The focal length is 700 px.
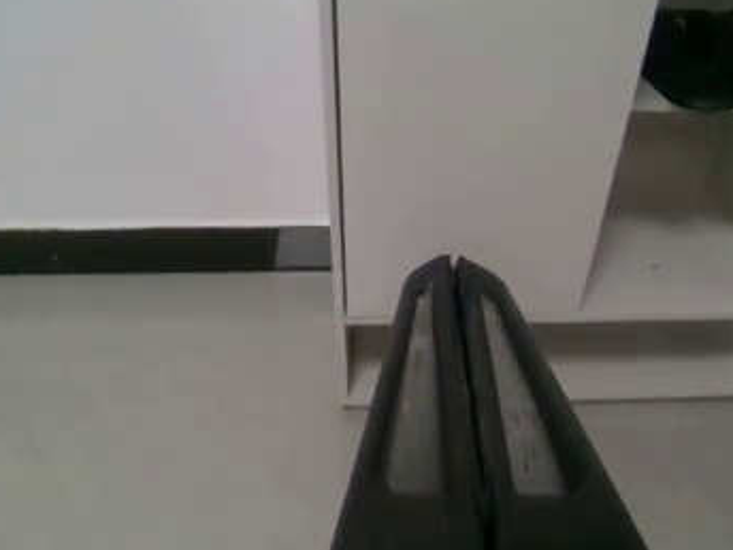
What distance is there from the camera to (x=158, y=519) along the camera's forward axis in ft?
2.240

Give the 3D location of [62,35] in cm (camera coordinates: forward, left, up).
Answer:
(77.7, 32.5, 25.6)

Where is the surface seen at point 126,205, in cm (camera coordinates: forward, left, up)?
(91.2, 30.5, 8.7)

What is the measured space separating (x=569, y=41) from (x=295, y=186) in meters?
0.453

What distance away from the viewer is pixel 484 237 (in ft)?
2.064

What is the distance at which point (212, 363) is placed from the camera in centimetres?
84.3

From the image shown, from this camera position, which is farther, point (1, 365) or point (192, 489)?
point (1, 365)

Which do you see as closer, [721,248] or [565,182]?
[565,182]

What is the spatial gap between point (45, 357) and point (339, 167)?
0.500 m

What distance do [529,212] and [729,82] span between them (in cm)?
22.2

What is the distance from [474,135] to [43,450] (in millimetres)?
556

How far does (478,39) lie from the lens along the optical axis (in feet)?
1.682

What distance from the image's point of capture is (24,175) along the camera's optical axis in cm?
88.2

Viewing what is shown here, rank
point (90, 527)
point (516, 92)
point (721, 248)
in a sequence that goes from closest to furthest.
point (516, 92) → point (90, 527) → point (721, 248)

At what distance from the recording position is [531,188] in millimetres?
598

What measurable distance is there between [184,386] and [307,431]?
161 mm

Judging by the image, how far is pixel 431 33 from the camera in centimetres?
50.7

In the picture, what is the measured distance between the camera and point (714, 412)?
30.96 inches

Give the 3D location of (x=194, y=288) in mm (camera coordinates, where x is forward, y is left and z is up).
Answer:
(947, 228, -19)

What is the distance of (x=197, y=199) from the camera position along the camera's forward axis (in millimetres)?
907

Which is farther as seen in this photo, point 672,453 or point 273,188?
point 273,188

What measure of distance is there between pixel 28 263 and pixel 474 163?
659 mm

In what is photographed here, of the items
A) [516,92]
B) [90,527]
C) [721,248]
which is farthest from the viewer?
[721,248]
